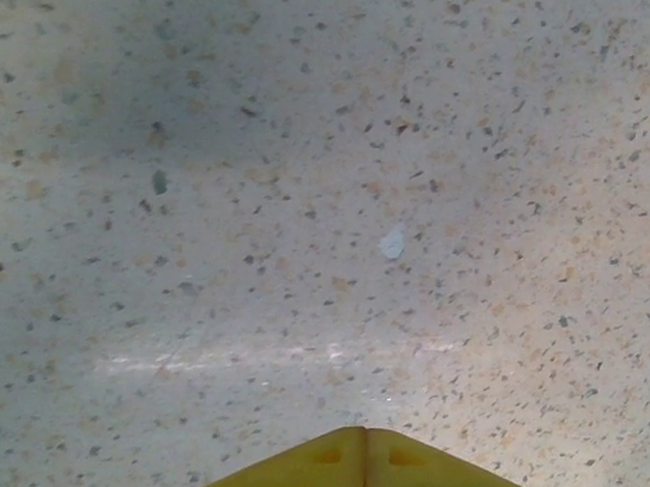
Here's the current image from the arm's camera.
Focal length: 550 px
**What's nearer the camera in this picture, the point at [342, 62] or the point at [269, 426]?
a) the point at [269, 426]
b) the point at [342, 62]**
b

**Estimate how far from the lens the point at [44, 48] is.
a) 5.4 centimeters
b) 11.6 centimeters**
b

**How much is the distance from the point at [377, 385] to the point at [269, 426]?
a) 1.9 centimeters
b) 11.8 centimeters
c) 3.5 centimeters
d) 6.4 centimeters**
c

**The point at [300, 305]: more than 20 centimeters from the lens or not?
a) Yes
b) No**
b

**need distance the point at [300, 305] to the point at [342, 62]
a) 6.5 centimeters
b) 12.3 centimeters
c) 1.8 centimeters
d) 3.4 centimeters**
a

**What is the distance between the camera and the point at [198, 178]?
a) 13.3 centimeters
b) 8.4 centimeters**
a

**Does the camera see the point at [377, 385] from a shorter distance than the point at [140, 121]?
a) Yes
b) No**
b

**Estimate the true distance between the point at [44, 48] and the point at [140, 121].
a) 0.6 centimeters
b) 0.3 centimeters
c) 1.1 centimeters
d) 2.3 centimeters**
d

